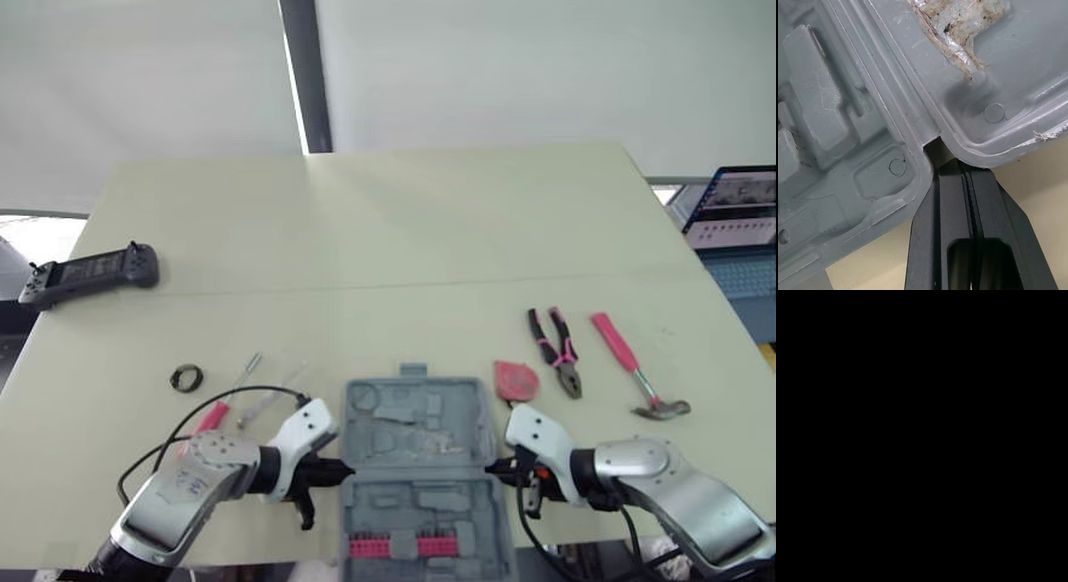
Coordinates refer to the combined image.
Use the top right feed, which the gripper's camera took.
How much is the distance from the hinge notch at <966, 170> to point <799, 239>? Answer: approximately 8.9 cm
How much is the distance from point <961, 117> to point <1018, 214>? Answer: approximately 3.9 cm
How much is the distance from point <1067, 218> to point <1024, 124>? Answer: approximately 4.4 cm
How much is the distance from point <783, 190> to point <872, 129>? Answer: approximately 5.2 cm
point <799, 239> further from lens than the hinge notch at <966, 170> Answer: yes
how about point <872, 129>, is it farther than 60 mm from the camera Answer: yes
